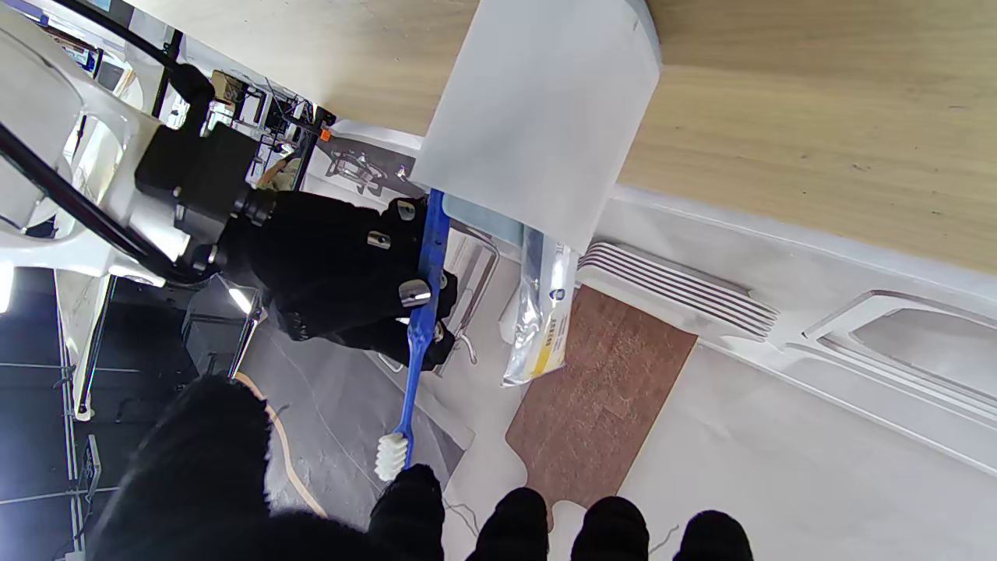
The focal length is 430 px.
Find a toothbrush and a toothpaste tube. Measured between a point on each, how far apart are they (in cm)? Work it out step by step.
Toothbrush: at (421, 312), depth ≈ 24.1 cm
Toothpaste tube: at (542, 312), depth ≈ 23.4 cm
Gap across the image ≈ 6.7 cm
Depth gap = 24.1 - 23.4 = 0.7 cm
Total distance = sqrt(gap across the image^2 + depth gap^2) = sqrt(6.7^2 + 0.7^2) = 6.7 cm
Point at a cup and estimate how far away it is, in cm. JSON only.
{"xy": [537, 118], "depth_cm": 18.8}
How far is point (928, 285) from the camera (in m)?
0.338
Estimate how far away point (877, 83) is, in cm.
17.9
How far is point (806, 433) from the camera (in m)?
0.409
